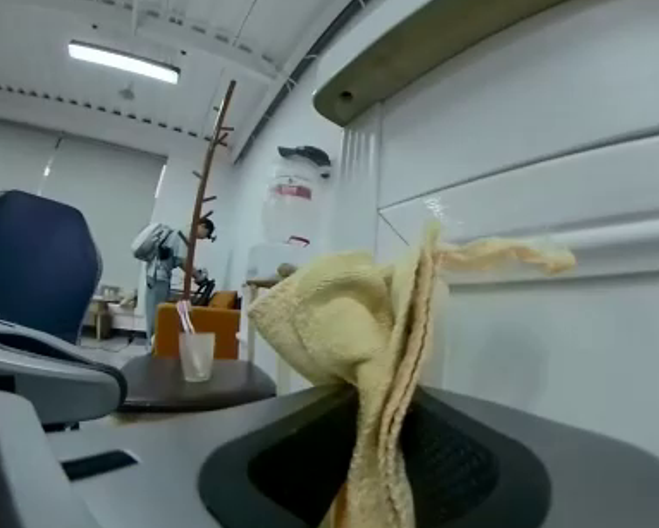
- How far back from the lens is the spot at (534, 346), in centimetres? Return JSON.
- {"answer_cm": 7.8}
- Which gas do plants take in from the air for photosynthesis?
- Carbon dioxide
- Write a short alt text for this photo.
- A yellow cloth hangs up close beside a white panelled surface, with a person and a wooden coat stand in the room behind.
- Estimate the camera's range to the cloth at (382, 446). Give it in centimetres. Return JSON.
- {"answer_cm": 9.2}
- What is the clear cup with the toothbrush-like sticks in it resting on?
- The cup is on a dark, rounded seat or small table.
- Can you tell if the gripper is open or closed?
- No, the gripper's jaws can't be made out clearly enough to say.
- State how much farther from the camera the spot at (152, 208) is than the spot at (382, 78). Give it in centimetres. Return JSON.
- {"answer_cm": 337.7}
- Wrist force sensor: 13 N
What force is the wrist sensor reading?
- 13 N
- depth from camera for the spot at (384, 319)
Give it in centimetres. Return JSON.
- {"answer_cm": 9.7}
